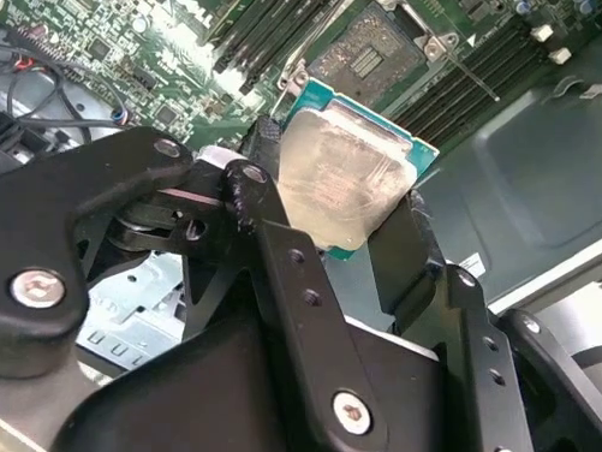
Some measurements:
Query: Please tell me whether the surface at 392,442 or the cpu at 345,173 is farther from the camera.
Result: Between the surface at 392,442 and the cpu at 345,173, the one lying at greater depth is the cpu at 345,173.
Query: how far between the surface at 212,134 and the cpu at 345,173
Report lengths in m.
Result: The segment joining the surface at 212,134 and the cpu at 345,173 has a length of 0.216 m.
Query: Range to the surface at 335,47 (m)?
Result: The surface at 335,47 is at a depth of 0.296 m.
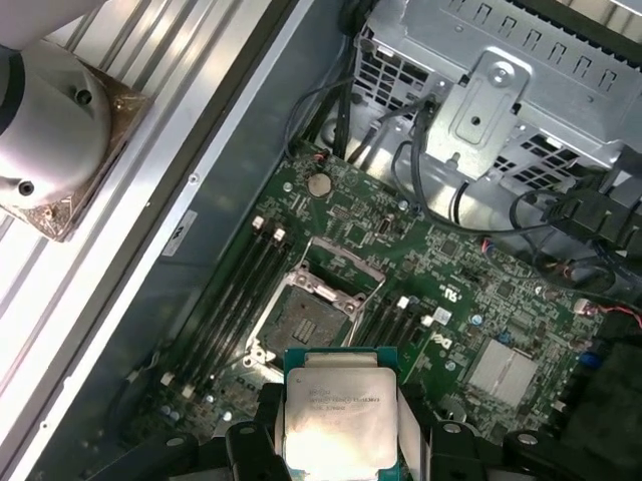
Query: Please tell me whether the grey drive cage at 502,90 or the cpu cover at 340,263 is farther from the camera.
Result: Between the grey drive cage at 502,90 and the cpu cover at 340,263, the one lying at greater depth is the cpu cover.
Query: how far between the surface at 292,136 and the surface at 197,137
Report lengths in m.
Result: The segment joining the surface at 292,136 and the surface at 197,137 has a length of 0.156 m.
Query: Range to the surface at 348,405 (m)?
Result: The surface at 348,405 is at a depth of 0.153 m.
